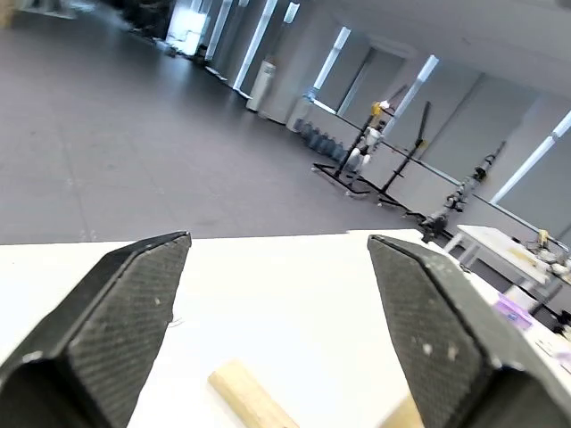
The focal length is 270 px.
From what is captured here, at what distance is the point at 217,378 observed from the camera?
31.5 centimetres

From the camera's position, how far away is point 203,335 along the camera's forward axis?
0.363 metres

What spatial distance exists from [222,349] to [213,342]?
0.015m

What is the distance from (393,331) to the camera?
0.076 meters

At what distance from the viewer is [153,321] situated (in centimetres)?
7.3

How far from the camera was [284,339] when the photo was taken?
421 millimetres

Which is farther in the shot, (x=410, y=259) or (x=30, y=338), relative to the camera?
(x=410, y=259)

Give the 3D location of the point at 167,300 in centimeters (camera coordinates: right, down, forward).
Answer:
(-3.6, 2.2, 8.2)

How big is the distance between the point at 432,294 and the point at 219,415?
12.53 inches

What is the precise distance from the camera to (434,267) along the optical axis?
0.213ft

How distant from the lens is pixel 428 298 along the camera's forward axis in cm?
6.1

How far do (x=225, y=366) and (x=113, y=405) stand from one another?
0.299 meters

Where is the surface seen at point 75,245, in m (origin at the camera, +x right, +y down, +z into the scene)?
(-0.292, 0.024, 0.378)

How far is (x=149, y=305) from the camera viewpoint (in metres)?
0.072

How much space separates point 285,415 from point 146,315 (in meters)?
0.303

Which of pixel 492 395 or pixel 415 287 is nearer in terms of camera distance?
pixel 492 395

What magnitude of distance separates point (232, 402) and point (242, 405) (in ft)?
0.040

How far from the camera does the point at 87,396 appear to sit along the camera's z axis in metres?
0.050

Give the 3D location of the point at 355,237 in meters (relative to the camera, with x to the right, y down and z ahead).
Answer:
(0.236, 0.032, 0.905)

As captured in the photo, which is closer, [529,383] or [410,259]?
[529,383]
